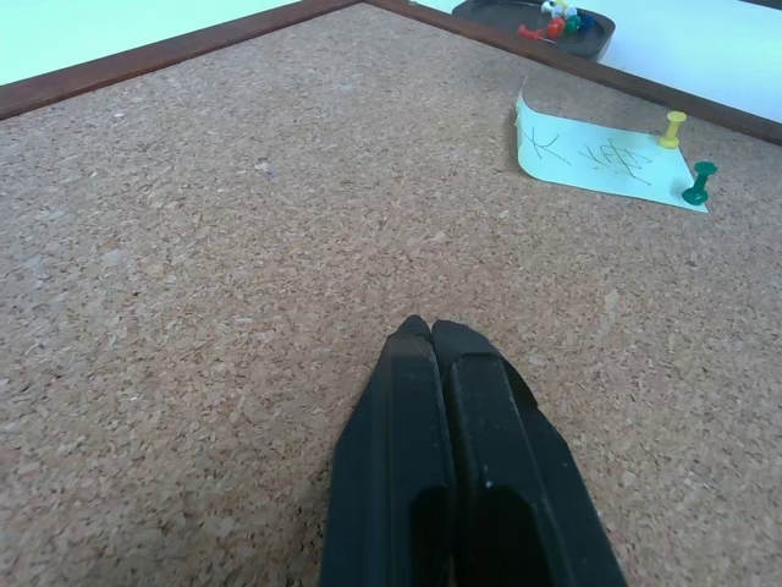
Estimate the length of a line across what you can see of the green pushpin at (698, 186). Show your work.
Physical span ≈ 1.4 cm
Edge pixels: (691, 203), (710, 162)
Span in the image = √((710 − 691)² + (203 − 162)²) = 45 px
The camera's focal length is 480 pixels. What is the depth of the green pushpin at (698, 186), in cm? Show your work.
Depth = focal length × physical span ÷ span in the image = 480 × 1.4 ÷ 45 = 14.9 cm
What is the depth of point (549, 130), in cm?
18.5
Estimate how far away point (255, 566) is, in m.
0.075
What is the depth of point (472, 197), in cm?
14.9
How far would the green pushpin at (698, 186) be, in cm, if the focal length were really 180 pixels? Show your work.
Depth = focal length × physical span ÷ span in the image = 180 × 1.4 ÷ 45 = 5.6 cm
